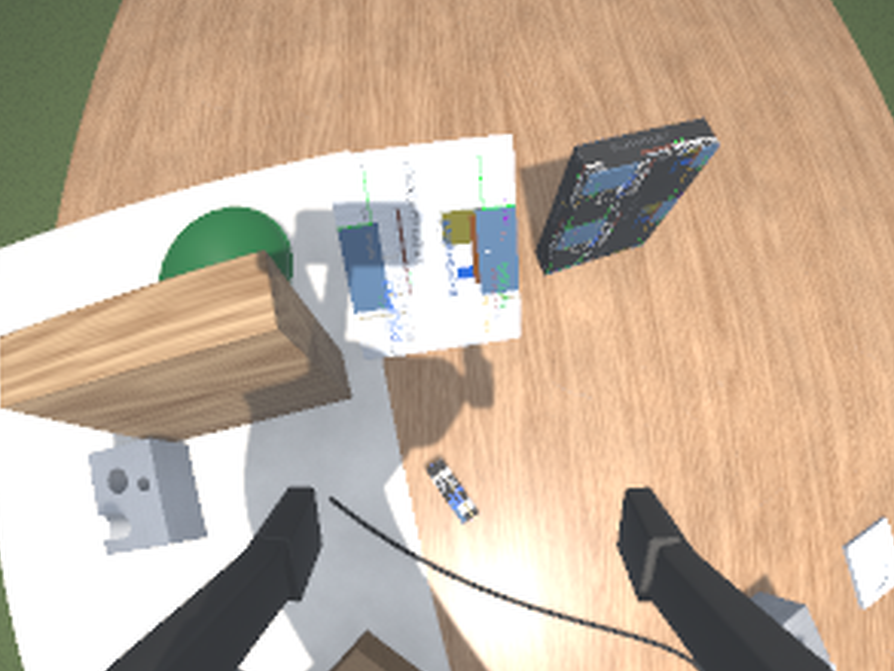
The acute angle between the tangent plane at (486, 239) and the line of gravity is 42 degrees.
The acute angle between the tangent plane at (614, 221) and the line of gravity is 0 degrees.
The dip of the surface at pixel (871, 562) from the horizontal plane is 4 degrees.
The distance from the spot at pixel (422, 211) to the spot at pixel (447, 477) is 19.5cm.
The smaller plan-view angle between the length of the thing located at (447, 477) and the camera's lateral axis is 56 degrees.
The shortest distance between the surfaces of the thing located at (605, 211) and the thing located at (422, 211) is 2.5cm.
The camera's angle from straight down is 15 degrees.
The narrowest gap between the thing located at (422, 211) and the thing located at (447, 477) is 8.7cm.
